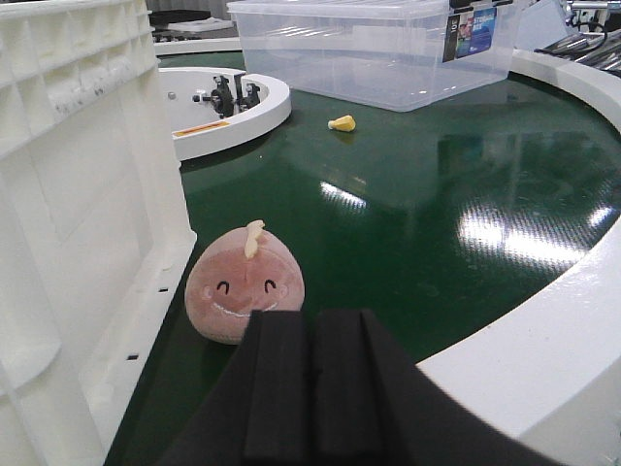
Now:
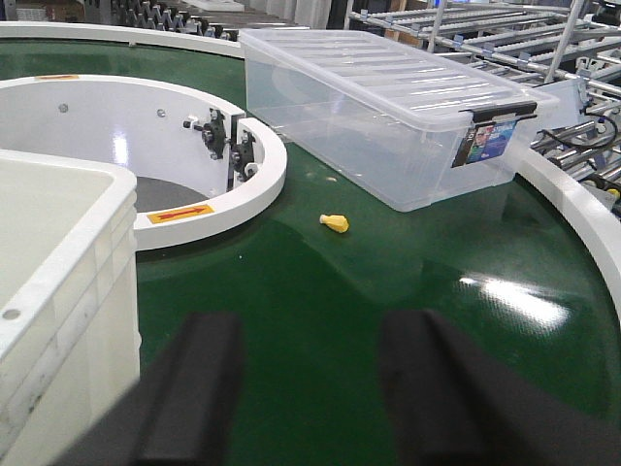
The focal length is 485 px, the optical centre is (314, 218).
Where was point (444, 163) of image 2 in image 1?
[435, 56]
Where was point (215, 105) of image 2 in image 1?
[218, 72]
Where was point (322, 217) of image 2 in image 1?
[330, 123]
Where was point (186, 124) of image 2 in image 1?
[196, 98]
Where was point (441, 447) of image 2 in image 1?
on the gripper
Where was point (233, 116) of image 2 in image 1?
[236, 76]
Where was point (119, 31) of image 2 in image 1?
hidden
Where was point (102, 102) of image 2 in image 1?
hidden
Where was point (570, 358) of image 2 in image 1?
[578, 166]
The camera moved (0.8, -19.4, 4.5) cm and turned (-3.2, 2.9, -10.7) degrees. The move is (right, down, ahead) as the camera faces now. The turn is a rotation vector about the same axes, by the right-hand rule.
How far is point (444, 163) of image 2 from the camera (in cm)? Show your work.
In image 1: (435, 56)
Lens distortion: small
Corrected for the turn = (435, 56) rotated by (3.2, -2.9, 10.7) degrees = (442, 51)
Parallax in y = 51 - 163 = -112 px
Pixels from centre = 51 - 218 = -167 px
Depth = (focal length * move down - pixels from centre * move ahead) / parallax = (485 * (-19.4) - (-167) * 4.5) / (-112) = (-9409 - (-751.5)) / (-112) = -8657.5 / (-112) = 77.3 cm
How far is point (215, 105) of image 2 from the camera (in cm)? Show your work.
In image 1: (218, 72)
Lens distortion: small
Corrected for the turn = (218, 72) rotated by (3.2, -2.9, 10.7) degrees = (223, 22)
Parallax in y = 22 - 105 = -83 px
Pixels from centre = 22 - 218 = -196 px
Depth = (focal length * move down - pixels from centre * move ahead) / parallax = (485 * (-19.4) - (-196) * 4.5) / (-83) = (-9409 - (-882)) / (-83) = -8527 / (-83) = 102.7 cm
